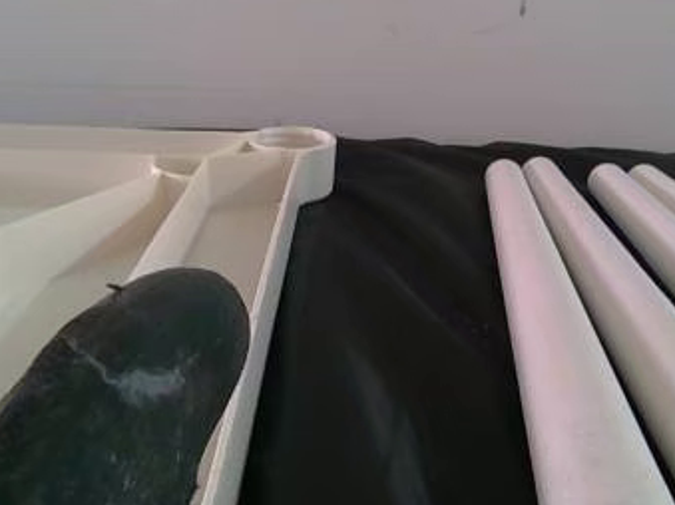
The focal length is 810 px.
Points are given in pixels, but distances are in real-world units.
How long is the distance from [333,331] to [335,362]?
0.081 ft

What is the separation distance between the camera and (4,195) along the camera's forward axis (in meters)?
0.48

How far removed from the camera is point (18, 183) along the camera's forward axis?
0.47 meters

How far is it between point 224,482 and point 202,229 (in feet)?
0.72

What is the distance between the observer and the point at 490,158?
0.59 meters

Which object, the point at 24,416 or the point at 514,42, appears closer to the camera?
the point at 24,416

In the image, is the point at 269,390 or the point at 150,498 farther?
the point at 269,390

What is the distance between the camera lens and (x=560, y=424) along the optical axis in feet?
0.76

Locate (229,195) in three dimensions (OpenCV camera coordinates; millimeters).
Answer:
(-60, -33, 468)

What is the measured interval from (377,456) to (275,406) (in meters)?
0.04

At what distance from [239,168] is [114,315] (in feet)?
1.28

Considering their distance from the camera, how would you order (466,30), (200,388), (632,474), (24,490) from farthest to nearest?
(466,30) → (632,474) → (200,388) → (24,490)

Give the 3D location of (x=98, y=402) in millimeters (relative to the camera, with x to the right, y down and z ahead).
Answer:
(-20, 13, 71)

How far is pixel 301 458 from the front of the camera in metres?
0.28

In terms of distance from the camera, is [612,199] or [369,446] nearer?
[369,446]

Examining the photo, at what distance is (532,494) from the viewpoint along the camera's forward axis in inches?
10.57

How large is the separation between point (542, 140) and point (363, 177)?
166 mm

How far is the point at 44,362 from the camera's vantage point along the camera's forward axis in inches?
2.96

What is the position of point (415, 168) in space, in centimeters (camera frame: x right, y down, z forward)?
(5.5, -5.9, 55.9)

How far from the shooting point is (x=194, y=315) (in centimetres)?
9.0

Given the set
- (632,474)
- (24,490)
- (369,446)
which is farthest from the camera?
(369,446)

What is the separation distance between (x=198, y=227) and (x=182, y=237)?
3.2cm

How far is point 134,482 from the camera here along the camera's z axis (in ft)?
0.24
